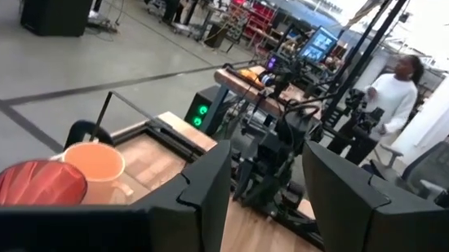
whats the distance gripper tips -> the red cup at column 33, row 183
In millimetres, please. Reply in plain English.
The gap between the jaw tips and the red cup at column 33, row 183 is about 342 mm.
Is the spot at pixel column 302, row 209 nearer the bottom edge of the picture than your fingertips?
Yes.
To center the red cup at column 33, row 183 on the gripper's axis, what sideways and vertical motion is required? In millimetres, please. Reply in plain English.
Aligning the claw with the red cup at column 33, row 183 in gripper coordinates takes 266 mm left and 136 mm down.
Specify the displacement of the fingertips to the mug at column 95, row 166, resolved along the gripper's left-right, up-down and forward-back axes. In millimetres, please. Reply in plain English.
To bring the fingertips to the mug at column 95, row 166, the gripper must move 256 mm left, 177 mm down and 267 mm forward.
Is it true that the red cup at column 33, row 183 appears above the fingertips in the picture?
No.
